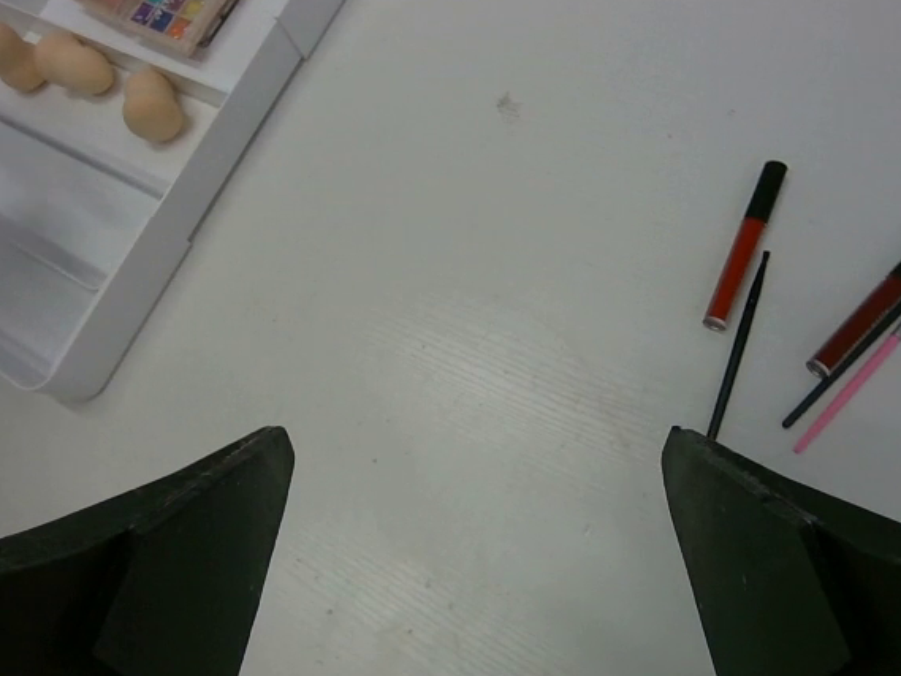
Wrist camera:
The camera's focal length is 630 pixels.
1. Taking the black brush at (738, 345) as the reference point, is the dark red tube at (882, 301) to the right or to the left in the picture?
right
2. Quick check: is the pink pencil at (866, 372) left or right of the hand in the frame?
right
